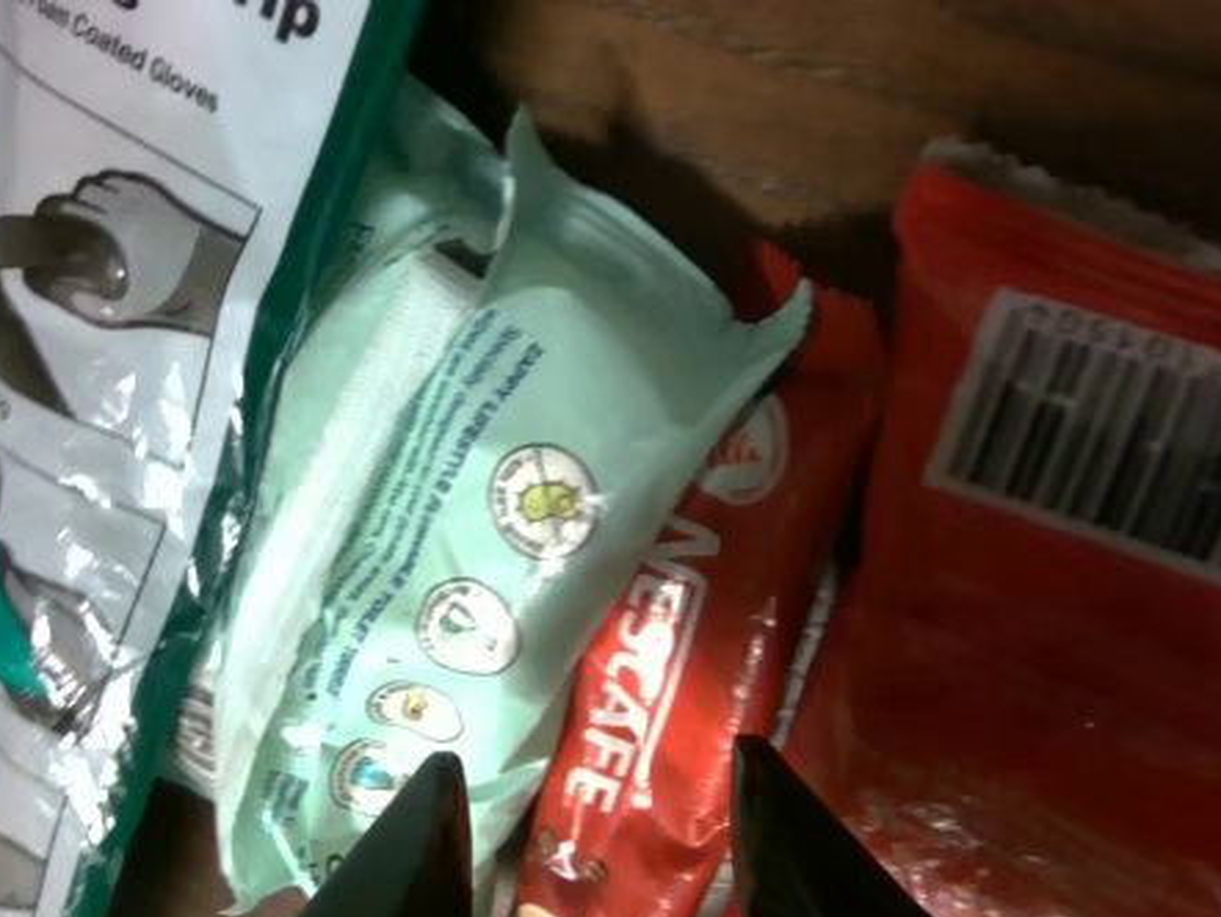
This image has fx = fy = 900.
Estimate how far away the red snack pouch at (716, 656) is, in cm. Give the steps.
Real size ≈ 2.2 cm
Opposite edges: (610, 620), (782, 679)
Size in the image = √((782 − 610)² + (679 − 620)²) = 182 px
Depth = focal length × real size ÷ size in the image = 900 × 2.2 ÷ 182 = 10.9 cm
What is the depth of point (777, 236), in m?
0.115
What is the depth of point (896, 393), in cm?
9.4
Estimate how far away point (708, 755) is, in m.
0.113
